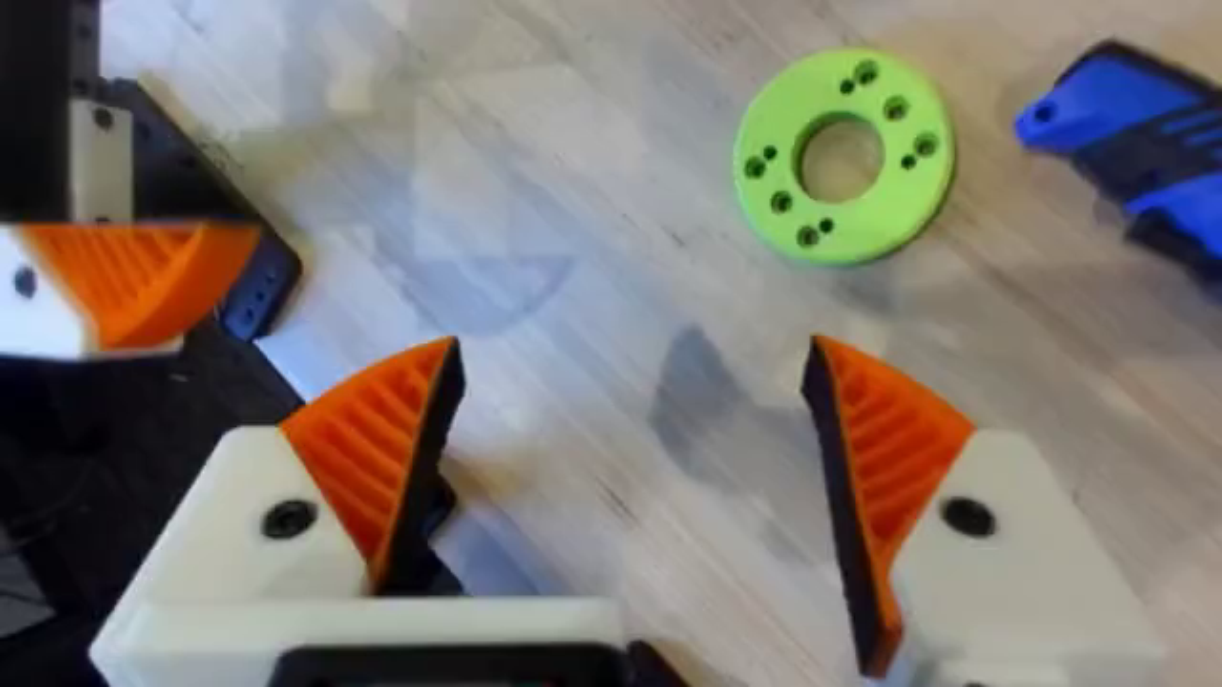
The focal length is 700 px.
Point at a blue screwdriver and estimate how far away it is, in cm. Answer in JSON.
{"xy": [1127, 132], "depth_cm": 24.1}
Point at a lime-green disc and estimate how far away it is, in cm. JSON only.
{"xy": [846, 157], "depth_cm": 30.5}
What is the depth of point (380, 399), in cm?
15.1
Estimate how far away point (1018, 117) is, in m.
0.265
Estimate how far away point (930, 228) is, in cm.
29.9
